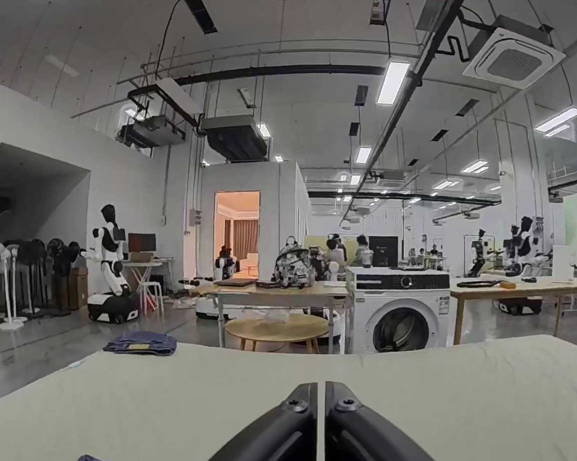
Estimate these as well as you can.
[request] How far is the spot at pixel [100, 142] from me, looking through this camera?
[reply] 444.8 cm
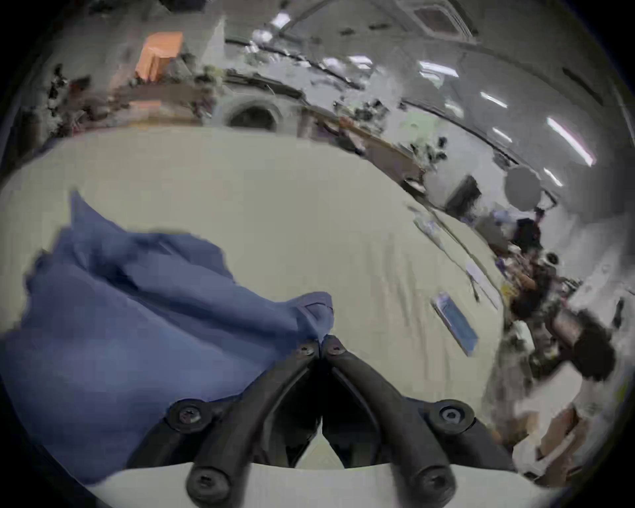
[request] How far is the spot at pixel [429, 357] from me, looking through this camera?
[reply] 22.3 cm
